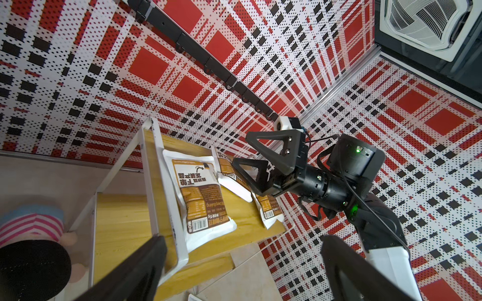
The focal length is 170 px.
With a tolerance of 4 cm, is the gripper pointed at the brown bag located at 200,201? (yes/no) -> No.
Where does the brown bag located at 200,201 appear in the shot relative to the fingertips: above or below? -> Above.
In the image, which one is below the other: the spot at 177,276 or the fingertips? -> The spot at 177,276.
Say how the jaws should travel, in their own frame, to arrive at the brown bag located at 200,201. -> 5.4 cm to the left, 6.5 cm down, 10.2 cm forward.
